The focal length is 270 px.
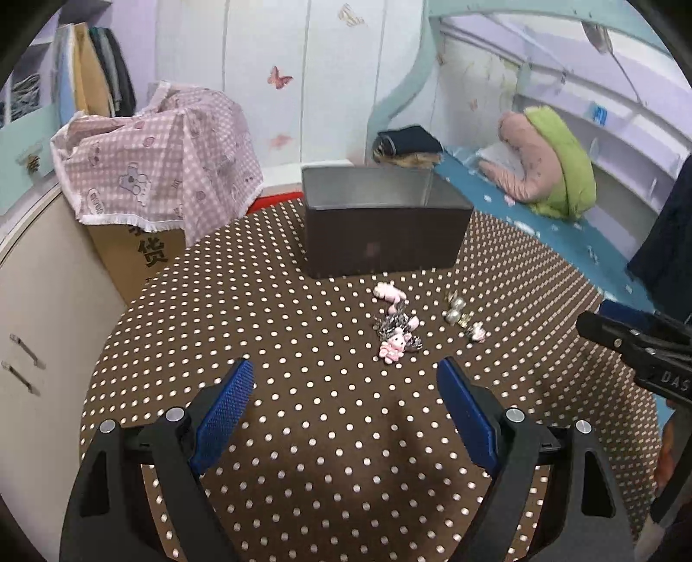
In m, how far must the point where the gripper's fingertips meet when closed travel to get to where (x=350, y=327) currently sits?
0.065

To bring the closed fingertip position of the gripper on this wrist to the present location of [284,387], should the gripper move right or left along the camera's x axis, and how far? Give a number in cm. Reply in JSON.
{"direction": "left", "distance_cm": 3.9}

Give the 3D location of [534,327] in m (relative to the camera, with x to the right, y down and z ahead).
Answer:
(0.171, 0.034, 0.200)

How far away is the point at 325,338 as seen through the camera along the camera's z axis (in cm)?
18.8

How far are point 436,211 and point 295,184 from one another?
1.070 metres

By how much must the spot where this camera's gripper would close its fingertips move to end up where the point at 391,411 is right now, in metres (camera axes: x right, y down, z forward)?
(0.027, 0.040, 0.020)

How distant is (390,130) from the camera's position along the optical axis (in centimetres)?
126.4

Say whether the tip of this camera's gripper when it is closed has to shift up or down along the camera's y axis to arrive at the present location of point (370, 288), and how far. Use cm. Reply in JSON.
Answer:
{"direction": "up", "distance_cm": 3.6}

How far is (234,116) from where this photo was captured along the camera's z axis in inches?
33.49

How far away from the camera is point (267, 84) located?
0.992 metres

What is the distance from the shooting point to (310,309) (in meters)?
0.205

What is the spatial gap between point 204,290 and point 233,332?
2.32 inches

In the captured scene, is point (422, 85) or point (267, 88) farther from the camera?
point (422, 85)

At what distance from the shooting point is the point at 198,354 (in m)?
0.168

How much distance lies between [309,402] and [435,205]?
17.0cm

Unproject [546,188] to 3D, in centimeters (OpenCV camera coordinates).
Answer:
(99.0, -50.7, 99.0)

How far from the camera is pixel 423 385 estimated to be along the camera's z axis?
163 mm

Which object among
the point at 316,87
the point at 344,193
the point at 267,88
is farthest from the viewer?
the point at 316,87

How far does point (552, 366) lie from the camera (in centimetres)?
17.1

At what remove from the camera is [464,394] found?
84mm

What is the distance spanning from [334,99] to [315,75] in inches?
6.89

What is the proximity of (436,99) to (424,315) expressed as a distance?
5.475 feet

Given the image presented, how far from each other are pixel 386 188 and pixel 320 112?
130.9cm

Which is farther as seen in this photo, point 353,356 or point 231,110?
point 231,110

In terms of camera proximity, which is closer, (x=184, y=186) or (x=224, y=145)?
(x=184, y=186)

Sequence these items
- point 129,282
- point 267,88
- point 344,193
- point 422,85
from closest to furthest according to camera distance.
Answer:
point 344,193
point 129,282
point 267,88
point 422,85

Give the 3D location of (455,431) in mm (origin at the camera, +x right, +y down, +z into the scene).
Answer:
(67, 88, 140)
